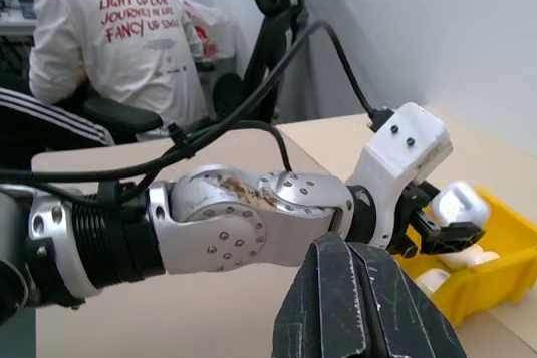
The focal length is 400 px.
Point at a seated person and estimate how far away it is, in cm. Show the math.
Position in the image: (99, 37)
Endpoints: (29, 56), (199, 56)
Size in pixels = 199 - 29 = 170 px
Real size: about 47.3 cm
Depth = focal length * real size / size in pixels = 400 * 47.3 / 170 = 111.3 cm
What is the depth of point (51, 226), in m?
0.217
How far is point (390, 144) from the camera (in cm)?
27.7
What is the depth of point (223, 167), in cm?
24.7
